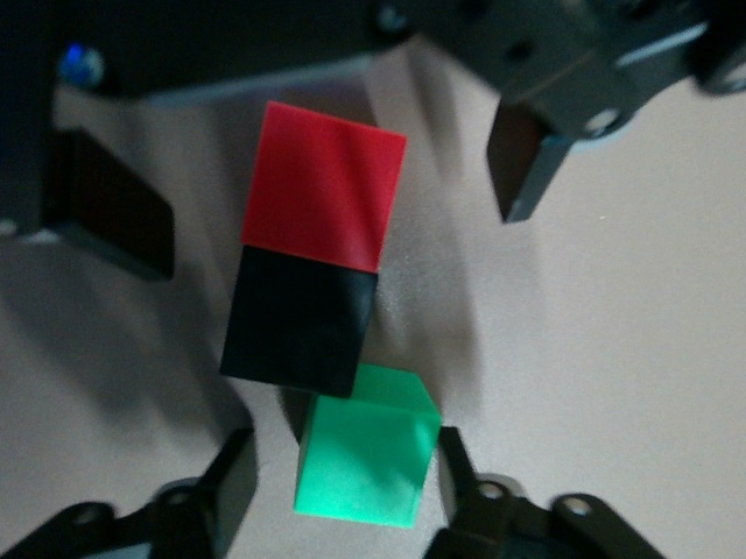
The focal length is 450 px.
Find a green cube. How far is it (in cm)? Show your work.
Location: (367, 454)
Opposite edges: (355, 522), (381, 366)
Size in the image = sqrt((381 - 355)^2 + (522 - 366)^2) = 158 px
Actual size ≈ 4.8 cm
Depth = focal length * actual size / size in the image = 450 * 4.8 / 158 = 13.7 cm
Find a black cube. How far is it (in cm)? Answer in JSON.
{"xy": [297, 320], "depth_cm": 11.9}
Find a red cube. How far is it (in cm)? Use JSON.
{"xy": [324, 188], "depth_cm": 11.5}
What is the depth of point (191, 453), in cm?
15.5
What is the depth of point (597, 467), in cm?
17.3
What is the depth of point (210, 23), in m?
0.065
